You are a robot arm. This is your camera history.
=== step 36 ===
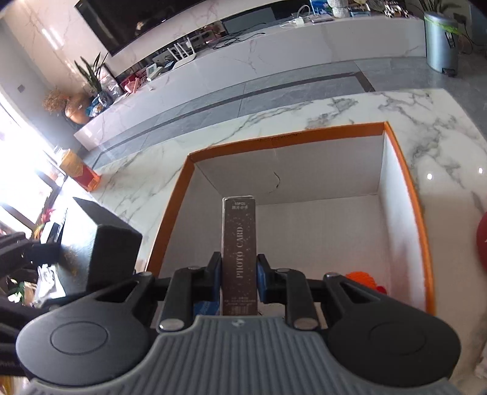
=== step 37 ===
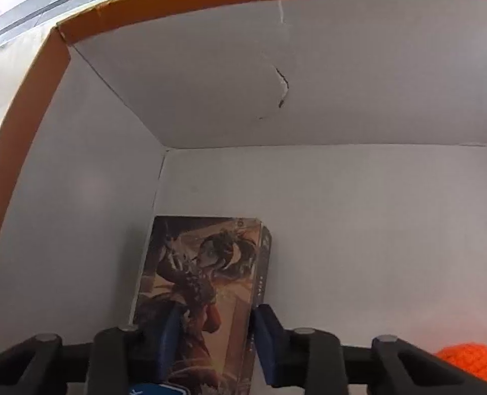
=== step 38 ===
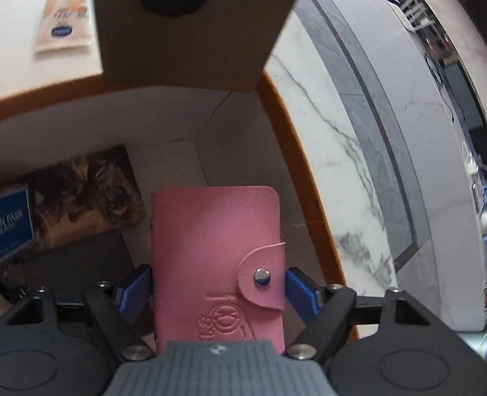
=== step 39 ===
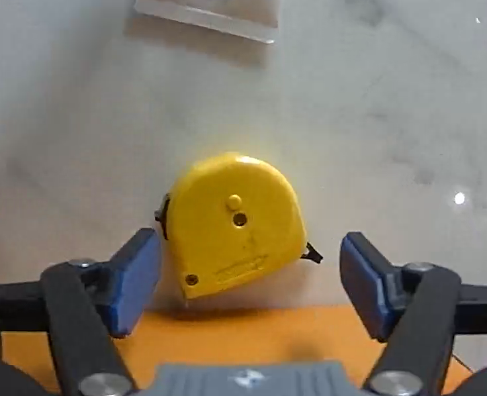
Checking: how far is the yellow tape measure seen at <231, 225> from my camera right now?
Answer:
about 7.3 inches
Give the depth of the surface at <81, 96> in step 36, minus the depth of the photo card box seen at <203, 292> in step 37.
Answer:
64.8 inches
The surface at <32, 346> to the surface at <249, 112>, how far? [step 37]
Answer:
about 5.7 inches
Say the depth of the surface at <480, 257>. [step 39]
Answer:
about 9.2 inches
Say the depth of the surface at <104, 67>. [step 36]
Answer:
about 62.4 inches
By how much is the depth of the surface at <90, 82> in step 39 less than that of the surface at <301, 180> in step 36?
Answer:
2.8 inches
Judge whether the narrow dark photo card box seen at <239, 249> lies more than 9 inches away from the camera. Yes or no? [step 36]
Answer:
no
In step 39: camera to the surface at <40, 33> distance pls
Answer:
about 7.0 inches
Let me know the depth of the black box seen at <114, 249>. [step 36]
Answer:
about 4.8 inches
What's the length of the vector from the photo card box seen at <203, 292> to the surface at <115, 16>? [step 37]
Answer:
about 4.4 inches
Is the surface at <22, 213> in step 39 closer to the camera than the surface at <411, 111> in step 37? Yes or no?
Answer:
no
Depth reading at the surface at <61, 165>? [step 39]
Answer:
about 7.5 inches
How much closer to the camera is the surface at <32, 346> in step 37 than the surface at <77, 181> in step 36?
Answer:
19.0 inches
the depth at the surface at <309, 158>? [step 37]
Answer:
about 7.9 inches
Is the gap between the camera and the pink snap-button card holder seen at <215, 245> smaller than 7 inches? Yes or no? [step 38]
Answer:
yes
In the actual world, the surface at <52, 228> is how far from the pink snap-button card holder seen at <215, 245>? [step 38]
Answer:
about 4.3 inches
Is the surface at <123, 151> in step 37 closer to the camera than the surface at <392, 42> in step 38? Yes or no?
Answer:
yes
